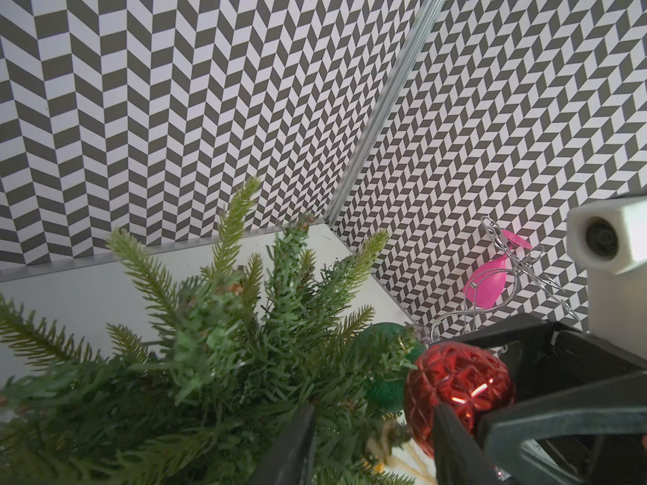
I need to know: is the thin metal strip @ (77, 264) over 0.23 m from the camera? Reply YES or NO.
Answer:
YES
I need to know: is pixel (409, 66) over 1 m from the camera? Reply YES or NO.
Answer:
NO
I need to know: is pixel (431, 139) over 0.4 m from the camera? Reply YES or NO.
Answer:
YES
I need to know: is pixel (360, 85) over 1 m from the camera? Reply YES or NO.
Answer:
NO
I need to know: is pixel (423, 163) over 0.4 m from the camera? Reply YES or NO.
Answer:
YES
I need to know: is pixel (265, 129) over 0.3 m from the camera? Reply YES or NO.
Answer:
YES
